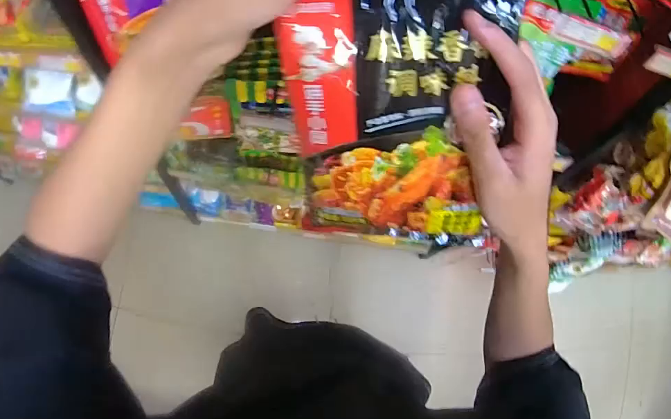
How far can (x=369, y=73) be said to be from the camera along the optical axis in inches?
9.51

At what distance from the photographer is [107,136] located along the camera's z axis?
0.231 m

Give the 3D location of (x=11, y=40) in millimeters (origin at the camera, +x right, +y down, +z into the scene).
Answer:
(-542, -275, 522)

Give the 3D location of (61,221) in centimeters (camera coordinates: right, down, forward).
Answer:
(-19.1, 1.5, 25.7)

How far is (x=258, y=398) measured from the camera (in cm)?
41.5

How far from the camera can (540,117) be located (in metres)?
0.232

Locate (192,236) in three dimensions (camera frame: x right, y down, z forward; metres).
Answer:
(-0.522, 0.106, 1.507)

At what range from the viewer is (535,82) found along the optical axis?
221mm

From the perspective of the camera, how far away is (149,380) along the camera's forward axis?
3.418ft

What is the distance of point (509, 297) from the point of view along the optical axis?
353mm

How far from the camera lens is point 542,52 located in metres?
0.543

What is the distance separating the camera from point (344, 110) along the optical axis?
0.259 metres
